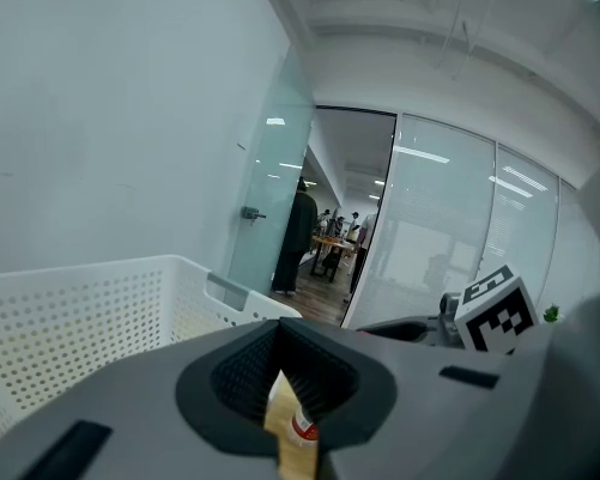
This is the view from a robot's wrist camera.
Is the spot at pixel [391, 297] in excess of 0.8 m from the lens?
(a) Yes
(b) No
Answer:
(a) Yes
What's the distance between the spot at pixel [143, 86] and the spot at pixel [297, 68]?
(a) 0.69 m
(b) 1.29 m
(c) 0.37 m
Answer:
(b) 1.29 m
So how far away from us is the spot at pixel [143, 86] in this picture?
(a) 0.37 m
(b) 0.20 m
Answer:
(a) 0.37 m
I'd like the distance from the camera to the spot at pixel [297, 68].
(a) 0.61 m
(b) 2.17 m
(c) 0.32 m
(d) 1.15 m
Answer:
(d) 1.15 m
What's the length of the vector from the spot at pixel [321, 274] to the spot at pixel [266, 313]?
(a) 2.01 m
(b) 3.66 m
Answer:
(b) 3.66 m
